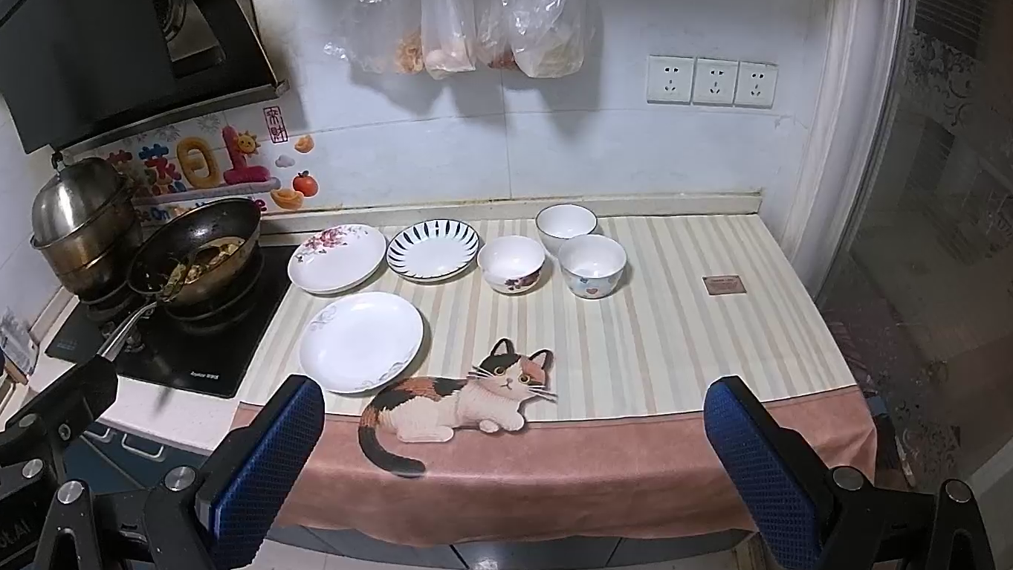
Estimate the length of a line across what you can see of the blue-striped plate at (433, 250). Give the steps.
Actual size ≈ 18.8 cm
Opposite edges: (387, 265), (480, 237)
Apparent size = √((480 - 387)² + (265 - 237)²) = 97 px
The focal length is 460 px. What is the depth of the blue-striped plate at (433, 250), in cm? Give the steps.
Depth = focal length · actual size / apparent size = 460 · 18.8 / 97 = 89.2 cm
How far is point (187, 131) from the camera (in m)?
0.819
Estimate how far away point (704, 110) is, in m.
0.806
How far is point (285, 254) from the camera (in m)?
0.910
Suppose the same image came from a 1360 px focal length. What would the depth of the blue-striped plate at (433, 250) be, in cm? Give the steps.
Depth = focal length · actual size / apparent size = 1360 · 18.8 / 97 = 263.6 cm
